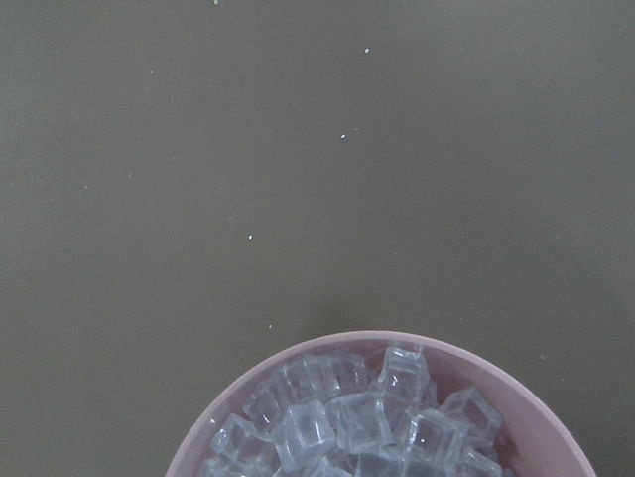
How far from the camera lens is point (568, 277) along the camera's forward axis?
0.30m

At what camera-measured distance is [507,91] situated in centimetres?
31.6

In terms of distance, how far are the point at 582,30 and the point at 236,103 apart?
9.70 inches

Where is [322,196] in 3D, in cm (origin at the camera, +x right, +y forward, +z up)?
(0.3, 31.5, 3.1)

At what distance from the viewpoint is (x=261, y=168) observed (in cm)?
32.0

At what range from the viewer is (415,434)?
22.8 cm

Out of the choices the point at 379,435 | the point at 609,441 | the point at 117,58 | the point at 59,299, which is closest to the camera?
the point at 379,435

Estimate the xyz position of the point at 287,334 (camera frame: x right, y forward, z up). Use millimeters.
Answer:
(-20, 304, -61)

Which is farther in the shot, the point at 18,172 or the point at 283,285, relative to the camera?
the point at 18,172

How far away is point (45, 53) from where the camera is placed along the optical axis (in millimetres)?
344

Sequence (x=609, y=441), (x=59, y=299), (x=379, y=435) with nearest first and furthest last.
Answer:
1. (x=379, y=435)
2. (x=609, y=441)
3. (x=59, y=299)

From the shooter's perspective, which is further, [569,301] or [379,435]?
[569,301]

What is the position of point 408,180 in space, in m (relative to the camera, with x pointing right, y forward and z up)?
(0.061, 0.312, 0.041)

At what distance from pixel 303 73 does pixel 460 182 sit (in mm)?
134

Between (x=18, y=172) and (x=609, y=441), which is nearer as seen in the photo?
(x=609, y=441)

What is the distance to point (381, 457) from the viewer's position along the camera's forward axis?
8.83 inches

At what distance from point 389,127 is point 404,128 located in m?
0.01

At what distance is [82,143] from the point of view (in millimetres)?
332

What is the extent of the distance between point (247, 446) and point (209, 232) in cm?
14.6

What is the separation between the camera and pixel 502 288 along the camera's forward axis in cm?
29.9

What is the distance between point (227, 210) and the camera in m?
0.32

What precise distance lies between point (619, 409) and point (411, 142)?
0.700 feet

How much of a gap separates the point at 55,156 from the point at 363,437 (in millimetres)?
284
